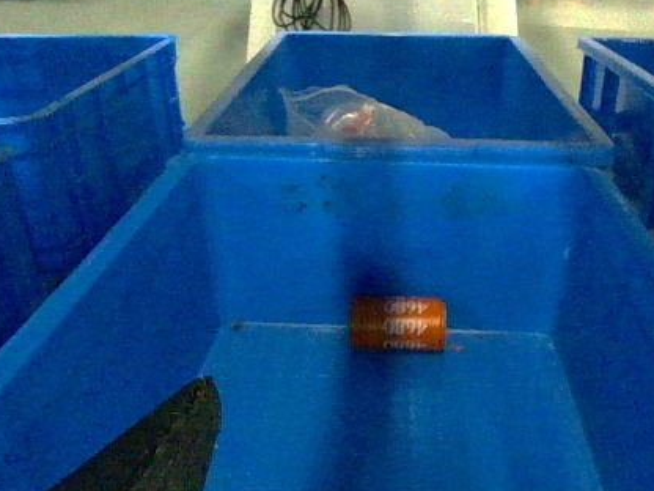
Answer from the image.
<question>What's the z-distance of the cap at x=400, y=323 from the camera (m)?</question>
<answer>0.501 metres</answer>
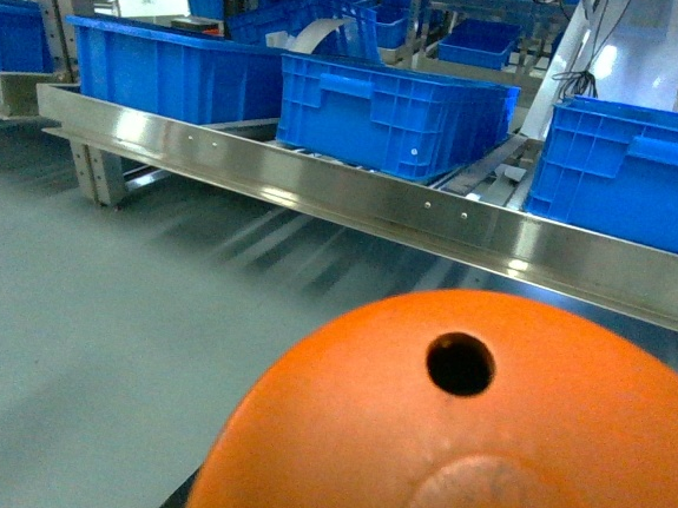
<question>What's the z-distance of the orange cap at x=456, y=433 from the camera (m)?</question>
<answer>0.064 metres</answer>
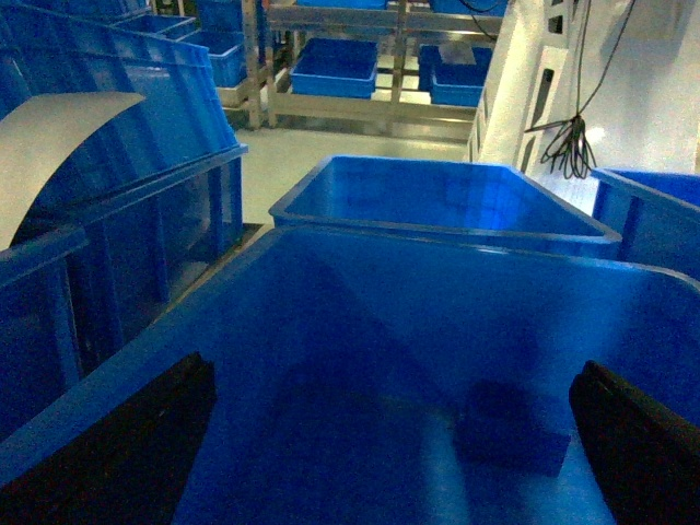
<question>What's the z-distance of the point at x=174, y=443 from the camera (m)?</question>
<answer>0.085 metres</answer>
